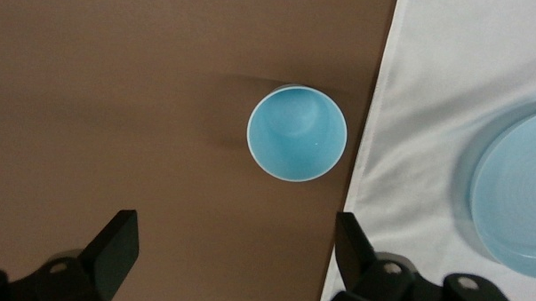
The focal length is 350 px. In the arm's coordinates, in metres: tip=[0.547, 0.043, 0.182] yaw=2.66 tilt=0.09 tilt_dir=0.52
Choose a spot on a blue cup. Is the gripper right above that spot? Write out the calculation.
Blue cup: pixel (297, 134)
Spot straight below the gripper: (251, 156)
Error right in the picture ≈ 0.041 m
Error up in the picture ≈ -0.001 m
Picture right, in the arm's axes = (cos(yaw), sin(yaw)) = (cos(2.66), sin(2.66)) = (-0.886, 0.463)
Picture up, in the arm's axes = (-sin(yaw), cos(yaw)) = (-0.463, -0.886)
Move = error right × picture right + error up × picture up = 0.041 × (-0.886, 0.463) + (-0.001) × (-0.463, -0.886) = (-0.036, 0.020) m
New position = tip + move = (0.547, 0.043) + (-0.036, 0.020) = (0.511, 0.063) m
Distance to move = √((-0.036)² + 0.020²) = 0.041 m
Lined up (within 0.02 m)? 0.041 ≥ 0.02, so no
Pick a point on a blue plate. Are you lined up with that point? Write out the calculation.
Blue plate: pixel (505, 189)
Spot straight below the gripper: (251, 156)
Error right in the picture ≈ 0.252 m
Error up in the picture ≈ -0.062 m
Picture right, in the arm's axes = (cos(yaw), sin(yaw)) = (cos(2.66), sin(2.66)) = (-0.886, 0.463)
Picture up, in the arm's axes = (-sin(yaw), cos(yaw)) = (-0.463, -0.886)
Move = error right × picture right + error up × picture up = 0.252 × (-0.886, 0.463) + (-0.062) × (-0.463, -0.886) = (-0.195, 0.172) m
New position = tip + move = (0.547, 0.043) + (-0.195, 0.172) = (0.352, 0.215) m
Distance to move = √((-0.195)² + 0.172²) = 0.260 m
Lined up (within 0.02 m)? 0.260 ≥ 0.02, so no
